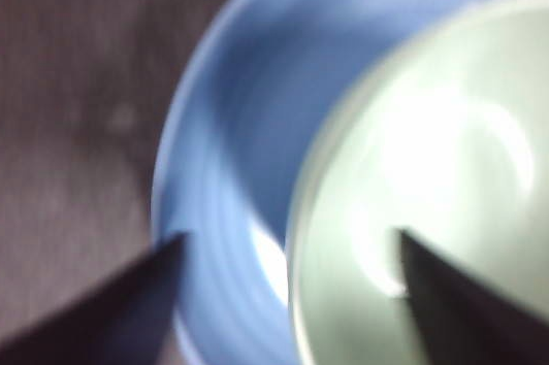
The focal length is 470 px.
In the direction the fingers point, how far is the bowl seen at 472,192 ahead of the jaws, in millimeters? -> 55 millimeters forward.
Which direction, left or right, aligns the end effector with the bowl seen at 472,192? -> Right, judging by the image.
